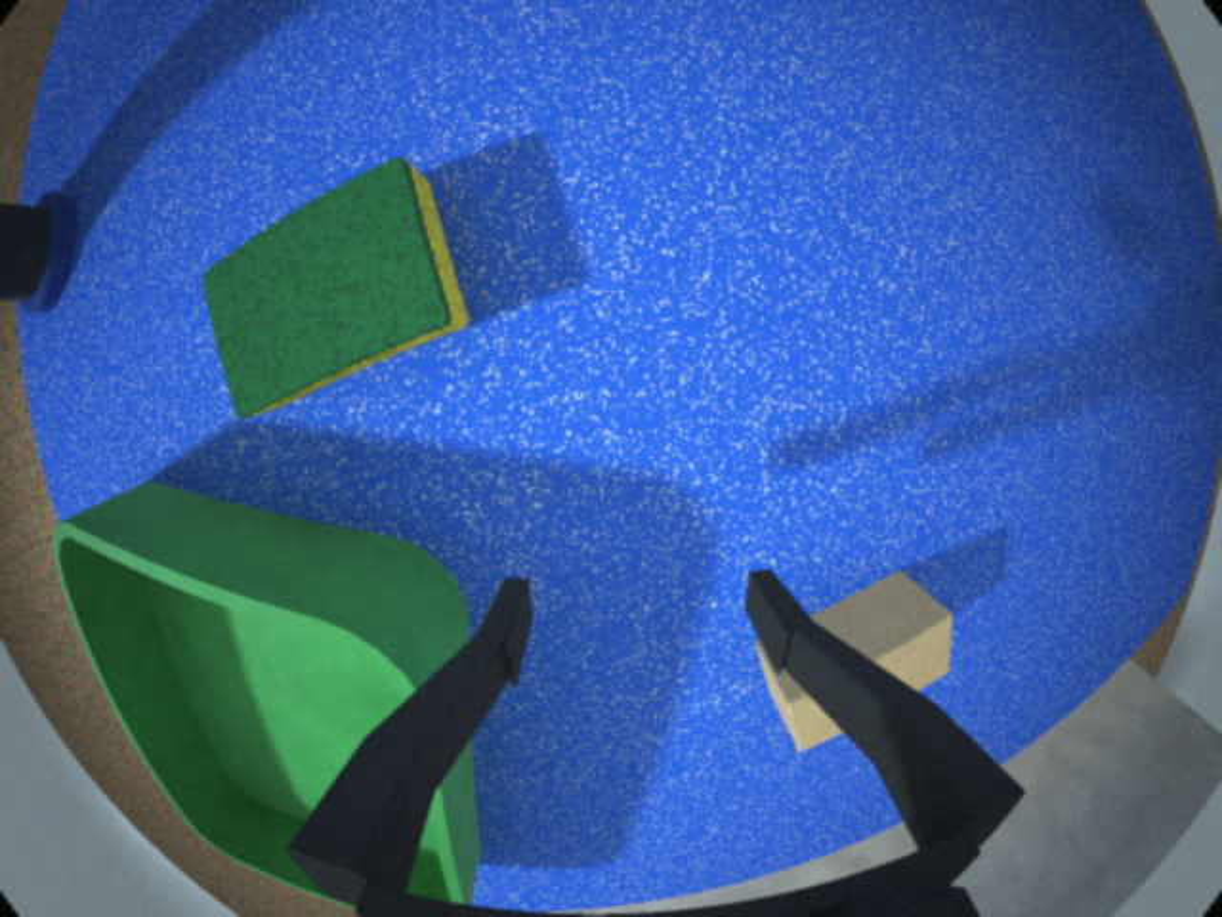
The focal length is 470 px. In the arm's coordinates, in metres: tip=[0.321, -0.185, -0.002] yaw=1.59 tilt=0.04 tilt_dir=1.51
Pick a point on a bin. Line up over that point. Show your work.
Bin: pixel (258, 677)
Going straight down, the gripper lands at: (623, 518)
Offset right in the image ≈ -0.230 m
Offset up in the image ≈ -0.110 m
Image right, in the arm's axes = (cos(yaw), sin(yaw)) = (cos(1.59), sin(1.59)) = (-0.019, 1.000)
Image up, in the arm's axes = (-sin(yaw), cos(yaw)) = (-1.000, -0.019)
Move = offset right × image right + offset up × image up = -0.230 × (-0.019, 1.000) + (-0.110) × (-1.000, -0.019) = (0.114, -0.228) m
Goal = tip + move = (0.321, -0.185) + (0.114, -0.228) = (0.435, -0.413) m
Length of the move = √(0.114² + (-0.228)²) = 0.255 m
Already lined up (within 0.02 m)? 0.255 ≥ 0.02, so no
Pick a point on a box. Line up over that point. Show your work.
Box: pixel (881, 633)
Going straight down, the gripper lands at: (623, 518)
Offset right in the image ≈ 0.120 m
Offset up in the image ≈ -0.052 m
Image right, in the arm's axes = (cos(yaw), sin(yaw)) = (cos(1.59), sin(1.59)) = (-0.019, 1.000)
Image up, in the arm's axes = (-sin(yaw), cos(yaw)) = (-1.000, -0.019)
Move = offset right × image right + offset up × image up = 0.120 × (-0.019, 1.000) + (-0.052) × (-1.000, -0.019) = (0.050, 0.121) m
Goal = tip + move = (0.321, -0.185) + (0.050, 0.121) = (0.371, -0.064) m
Length of the move = √(0.050² + 0.121²) = 0.131 m
Already lined up (within 0.02 m)? 0.131 ≥ 0.02, so no
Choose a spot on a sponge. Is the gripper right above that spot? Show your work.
Sponge: pixel (333, 289)
Going straight down, the gripper lands at: (623, 518)
Offset right in the image ≈ -0.105 m
Offset up in the image ≈ 0.101 m
Image right, in the arm's axes = (cos(yaw), sin(yaw)) = (cos(1.59), sin(1.59)) = (-0.019, 1.000)
Image up, in the arm's axes = (-sin(yaw), cos(yaw)) = (-1.000, -0.019)
Move = offset right × image right + offset up × image up = -0.105 × (-0.019, 1.000) + 0.101 × (-1.000, -0.019) = (-0.099, -0.107) m
Goal = tip + move = (0.321, -0.185) + (-0.099, -0.107) = (0.222, -0.292) m
Length of the move = √((-0.099)² + (-0.107)²) = 0.146 m
Lined up (within 0.02 m)? 0.146 ≥ 0.02, so no
